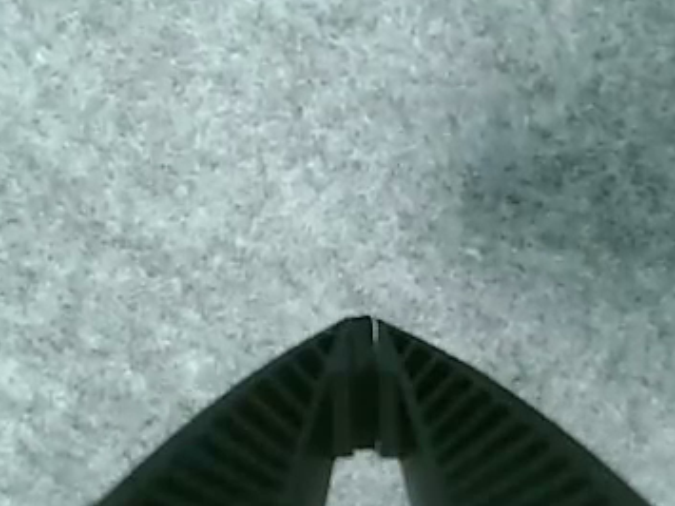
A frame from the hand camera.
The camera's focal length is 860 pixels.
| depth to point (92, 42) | 15.1 cm |
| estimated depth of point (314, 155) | 15.1 cm |
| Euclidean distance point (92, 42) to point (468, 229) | 7.3 cm |
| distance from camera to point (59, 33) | 15.2 cm |
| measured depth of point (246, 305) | 16.3 cm |
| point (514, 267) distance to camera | 15.2 cm |
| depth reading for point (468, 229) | 15.1 cm |
